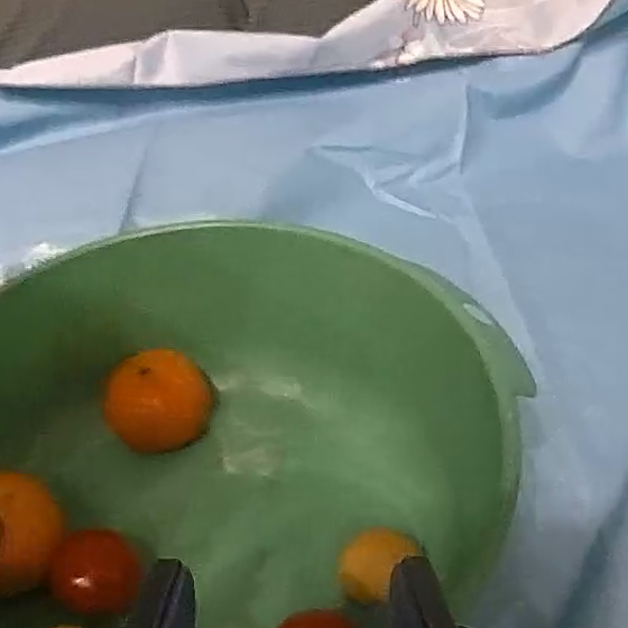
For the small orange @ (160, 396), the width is 4.4 centimeters.
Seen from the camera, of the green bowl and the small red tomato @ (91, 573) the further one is the green bowl.
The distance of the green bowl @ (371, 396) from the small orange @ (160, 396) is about 8.1 centimeters.
